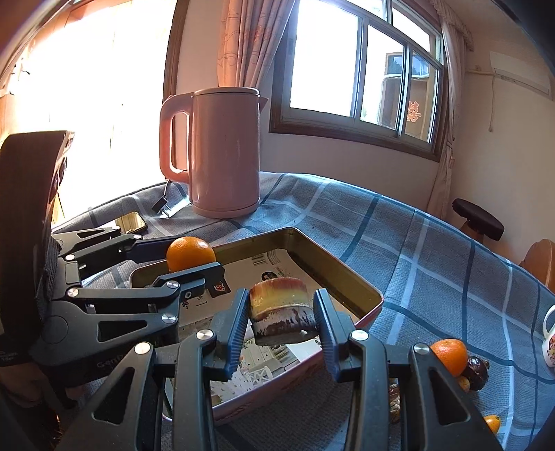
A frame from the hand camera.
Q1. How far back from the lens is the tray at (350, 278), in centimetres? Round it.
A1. 20 cm

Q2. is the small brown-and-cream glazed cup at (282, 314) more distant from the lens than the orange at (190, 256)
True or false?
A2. false

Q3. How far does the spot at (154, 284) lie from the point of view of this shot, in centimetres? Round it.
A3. 11 cm

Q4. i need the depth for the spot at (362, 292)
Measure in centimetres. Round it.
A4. 19 cm

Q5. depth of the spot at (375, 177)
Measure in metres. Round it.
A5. 1.46 m

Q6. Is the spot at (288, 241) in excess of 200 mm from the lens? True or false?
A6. true

